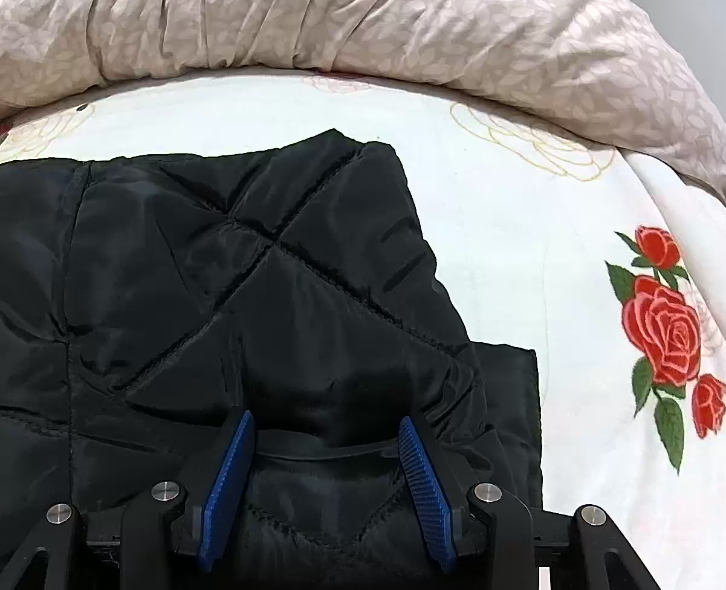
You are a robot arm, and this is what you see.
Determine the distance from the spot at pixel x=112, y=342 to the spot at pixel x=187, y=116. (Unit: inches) 11.1 inches
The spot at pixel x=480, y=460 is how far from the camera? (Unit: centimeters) 10.3 centimeters
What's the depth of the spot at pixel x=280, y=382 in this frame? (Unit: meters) 0.112 meters
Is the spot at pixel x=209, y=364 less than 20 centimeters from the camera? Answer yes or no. Yes
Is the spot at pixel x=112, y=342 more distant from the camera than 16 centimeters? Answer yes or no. No
